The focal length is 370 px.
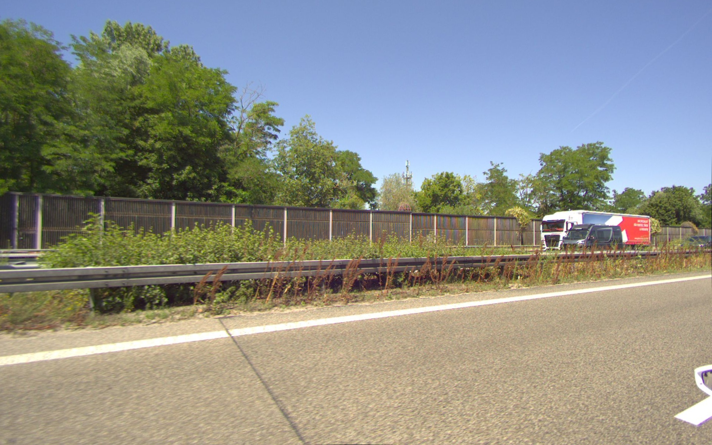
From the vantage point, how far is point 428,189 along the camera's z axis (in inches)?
1720

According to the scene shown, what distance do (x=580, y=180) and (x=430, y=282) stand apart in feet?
174

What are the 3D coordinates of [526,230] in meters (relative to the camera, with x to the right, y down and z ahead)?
(20.87, 0.65, 45.41)

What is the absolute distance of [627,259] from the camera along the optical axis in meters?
13.6

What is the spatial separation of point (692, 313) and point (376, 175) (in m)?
35.3

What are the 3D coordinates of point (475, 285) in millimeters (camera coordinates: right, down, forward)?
(2790, 1376, 8709)

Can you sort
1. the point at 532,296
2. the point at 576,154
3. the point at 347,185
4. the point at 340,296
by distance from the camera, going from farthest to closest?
the point at 576,154 > the point at 347,185 > the point at 532,296 > the point at 340,296

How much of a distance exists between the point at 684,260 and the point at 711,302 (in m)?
11.6

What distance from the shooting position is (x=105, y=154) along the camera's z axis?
2725 centimetres

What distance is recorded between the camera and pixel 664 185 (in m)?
77.9

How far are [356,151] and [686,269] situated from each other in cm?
3320

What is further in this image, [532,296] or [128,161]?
[128,161]

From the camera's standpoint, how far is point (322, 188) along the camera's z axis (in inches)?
1310

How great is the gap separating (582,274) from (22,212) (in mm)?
28176

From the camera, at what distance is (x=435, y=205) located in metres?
42.8

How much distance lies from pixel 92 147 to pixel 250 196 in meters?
10.9

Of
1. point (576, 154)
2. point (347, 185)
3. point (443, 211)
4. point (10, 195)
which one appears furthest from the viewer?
point (576, 154)

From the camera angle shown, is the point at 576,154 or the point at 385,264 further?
the point at 576,154

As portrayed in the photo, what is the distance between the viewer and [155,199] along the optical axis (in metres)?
24.5

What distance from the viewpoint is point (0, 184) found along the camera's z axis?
2045cm

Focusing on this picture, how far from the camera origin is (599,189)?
51.7 metres

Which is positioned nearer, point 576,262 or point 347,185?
point 576,262

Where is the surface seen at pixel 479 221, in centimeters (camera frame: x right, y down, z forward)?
(1329, -43, 4008)
